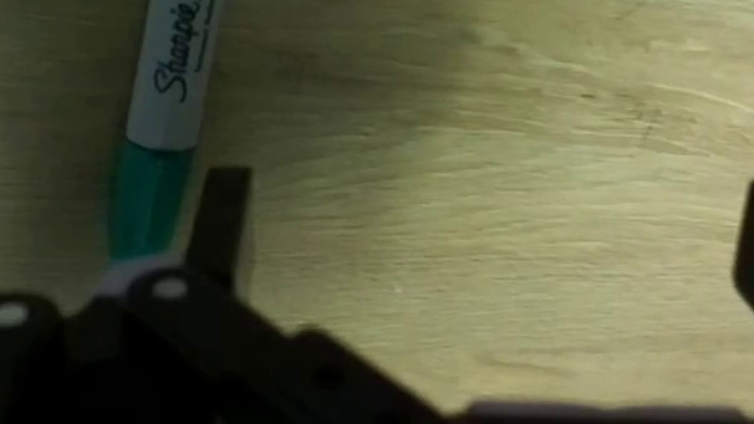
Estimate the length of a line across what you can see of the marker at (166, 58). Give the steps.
Physical size ~ 2.0 cm
Opposite edges: (140, 53), (210, 67)
Size in the image = sqrt((210 - 140)**2 + (67 - 53)**2) = 71 px
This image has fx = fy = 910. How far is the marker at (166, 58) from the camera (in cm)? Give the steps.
Distance from the camera = focal length * physical size / size in the image = 910 * 2.0 / 71 = 25.6 cm
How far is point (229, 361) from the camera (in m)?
0.10
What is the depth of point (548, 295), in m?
0.38
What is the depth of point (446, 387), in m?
0.39
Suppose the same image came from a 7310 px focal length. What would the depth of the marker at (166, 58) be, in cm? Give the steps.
Distance from the camera = focal length * physical size / size in the image = 7310 * 2.0 / 71 = 205.9 cm
